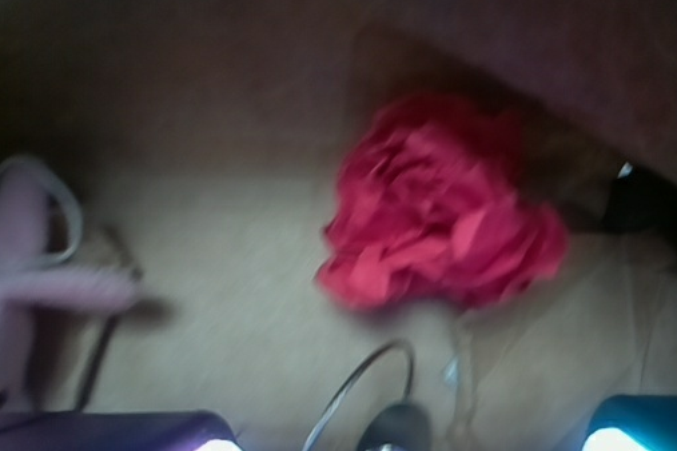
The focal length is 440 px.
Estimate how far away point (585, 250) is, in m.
0.129
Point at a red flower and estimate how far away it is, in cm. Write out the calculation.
Pixel: (433, 220)
Edge pixels: (440, 95), (443, 295)
Size in the image = √((443 - 440)² + (295 - 95)²) = 200 px
Real size ≈ 4.6 cm
Distance from the camera = focal length · real size / size in the image = 440 · 4.6 / 200 = 10.1 cm
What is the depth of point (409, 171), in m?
0.094
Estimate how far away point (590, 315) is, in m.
0.127
